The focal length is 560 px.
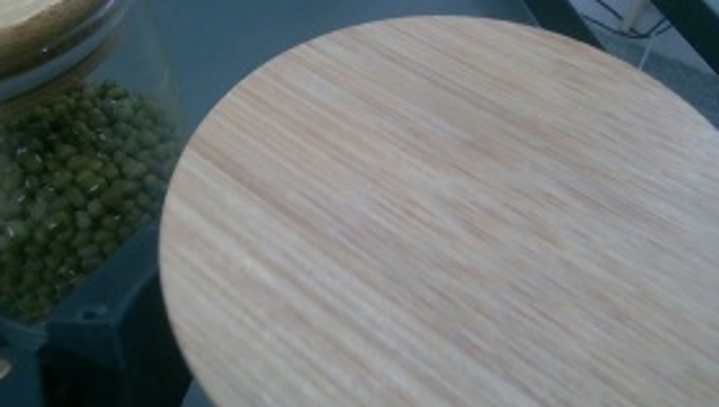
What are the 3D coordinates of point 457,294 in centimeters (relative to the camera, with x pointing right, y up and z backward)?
(1.1, -1.1, -6.5)

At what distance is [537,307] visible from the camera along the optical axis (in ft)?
0.212

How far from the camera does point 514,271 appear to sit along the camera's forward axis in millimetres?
67

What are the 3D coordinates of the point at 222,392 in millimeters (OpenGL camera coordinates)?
(-14, -20, -60)

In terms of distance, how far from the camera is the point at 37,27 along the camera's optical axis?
86 mm

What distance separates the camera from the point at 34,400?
0.212 feet

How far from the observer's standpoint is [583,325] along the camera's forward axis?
64mm

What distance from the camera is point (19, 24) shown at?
0.085 m

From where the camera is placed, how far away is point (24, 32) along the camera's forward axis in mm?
85

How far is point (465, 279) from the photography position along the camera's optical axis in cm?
6.7

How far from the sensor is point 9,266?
11.2 cm
